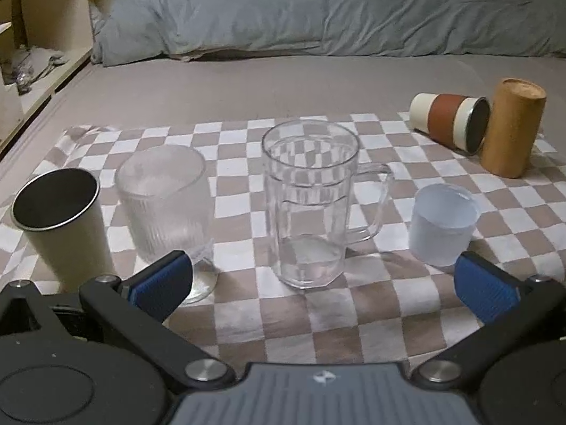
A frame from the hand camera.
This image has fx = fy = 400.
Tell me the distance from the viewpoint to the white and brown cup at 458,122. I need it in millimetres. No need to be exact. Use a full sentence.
The depth of the white and brown cup at 458,122 is 511 mm.

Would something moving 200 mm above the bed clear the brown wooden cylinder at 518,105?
Yep

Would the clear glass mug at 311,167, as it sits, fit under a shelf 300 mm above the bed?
Yep

